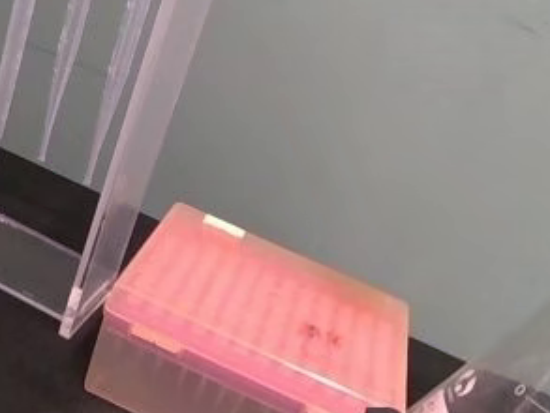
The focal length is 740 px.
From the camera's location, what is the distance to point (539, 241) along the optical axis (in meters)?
0.730

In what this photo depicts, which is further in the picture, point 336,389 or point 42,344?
point 42,344

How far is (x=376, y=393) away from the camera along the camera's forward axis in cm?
27.2

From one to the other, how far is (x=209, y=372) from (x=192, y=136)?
0.500m

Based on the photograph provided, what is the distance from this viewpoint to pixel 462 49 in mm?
667

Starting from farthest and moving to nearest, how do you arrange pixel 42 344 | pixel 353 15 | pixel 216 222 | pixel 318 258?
pixel 318 258 > pixel 353 15 > pixel 216 222 > pixel 42 344

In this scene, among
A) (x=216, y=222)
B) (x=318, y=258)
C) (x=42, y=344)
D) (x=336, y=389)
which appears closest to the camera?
(x=336, y=389)

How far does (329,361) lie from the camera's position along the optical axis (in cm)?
27.6

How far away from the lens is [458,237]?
29.22 inches

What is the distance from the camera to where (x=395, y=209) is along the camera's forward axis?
2.441ft

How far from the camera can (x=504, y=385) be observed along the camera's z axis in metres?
0.275

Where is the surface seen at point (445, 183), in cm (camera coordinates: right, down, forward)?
(15.5, -2.2, 72.0)

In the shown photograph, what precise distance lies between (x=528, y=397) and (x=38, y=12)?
1.971 feet

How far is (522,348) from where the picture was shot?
0.276m

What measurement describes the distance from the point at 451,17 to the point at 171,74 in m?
0.430

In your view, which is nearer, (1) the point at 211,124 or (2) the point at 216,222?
(2) the point at 216,222

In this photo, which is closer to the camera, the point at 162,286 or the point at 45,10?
the point at 162,286

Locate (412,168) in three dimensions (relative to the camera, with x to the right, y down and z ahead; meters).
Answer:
(0.125, -0.036, 0.723)

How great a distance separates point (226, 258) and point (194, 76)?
0.443m

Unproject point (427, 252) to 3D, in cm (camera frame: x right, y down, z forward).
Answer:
(14.5, 4.5, 75.5)

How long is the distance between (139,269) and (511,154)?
0.497 metres

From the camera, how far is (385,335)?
30.6 centimetres

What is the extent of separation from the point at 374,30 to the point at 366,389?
0.461m
